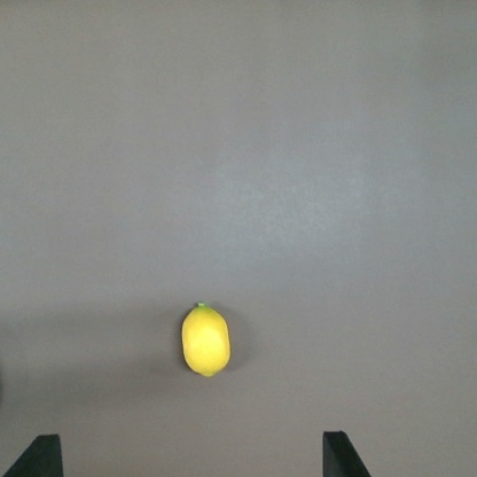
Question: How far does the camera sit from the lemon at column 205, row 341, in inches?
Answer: 21.3 in

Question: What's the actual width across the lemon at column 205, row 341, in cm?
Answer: 5.8 cm

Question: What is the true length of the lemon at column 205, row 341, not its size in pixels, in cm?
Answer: 9.2 cm

